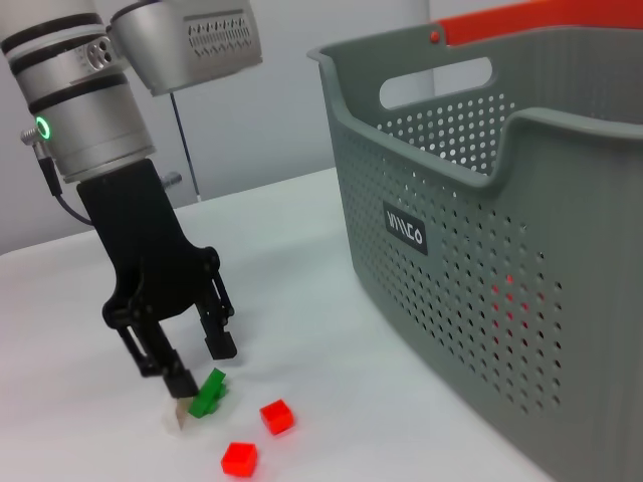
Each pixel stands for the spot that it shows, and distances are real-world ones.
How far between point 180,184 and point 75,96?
1.632 ft

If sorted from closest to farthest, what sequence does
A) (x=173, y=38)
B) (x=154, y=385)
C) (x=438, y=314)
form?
1. (x=173, y=38)
2. (x=438, y=314)
3. (x=154, y=385)

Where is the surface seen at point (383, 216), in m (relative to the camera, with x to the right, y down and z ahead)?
(0.037, -0.018, 0.409)

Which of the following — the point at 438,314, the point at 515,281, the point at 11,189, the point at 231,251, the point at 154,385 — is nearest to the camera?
the point at 515,281

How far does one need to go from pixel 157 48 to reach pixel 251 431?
0.236 meters

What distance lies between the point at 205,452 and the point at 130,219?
0.150m

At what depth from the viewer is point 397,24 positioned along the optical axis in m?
0.823

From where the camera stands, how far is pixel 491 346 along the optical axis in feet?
1.061

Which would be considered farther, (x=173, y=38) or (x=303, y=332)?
(x=303, y=332)

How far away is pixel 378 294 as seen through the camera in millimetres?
472

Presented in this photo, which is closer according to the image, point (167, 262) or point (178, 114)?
point (167, 262)

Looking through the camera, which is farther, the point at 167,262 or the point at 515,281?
the point at 167,262

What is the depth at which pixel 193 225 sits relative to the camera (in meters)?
0.717

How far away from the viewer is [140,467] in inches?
14.82

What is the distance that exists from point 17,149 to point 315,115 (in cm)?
37.6

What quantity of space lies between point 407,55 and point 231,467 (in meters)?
0.358

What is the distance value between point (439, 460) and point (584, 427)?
97 millimetres

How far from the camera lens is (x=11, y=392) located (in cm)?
46.8

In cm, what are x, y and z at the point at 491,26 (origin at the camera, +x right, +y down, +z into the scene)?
(14.3, -19.0, 53.7)

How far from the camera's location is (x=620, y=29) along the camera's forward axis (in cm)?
49.2

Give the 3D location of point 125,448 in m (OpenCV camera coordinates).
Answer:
(-0.130, 0.131, 0.393)

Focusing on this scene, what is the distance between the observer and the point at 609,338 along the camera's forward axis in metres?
0.241

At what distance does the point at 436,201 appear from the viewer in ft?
1.068
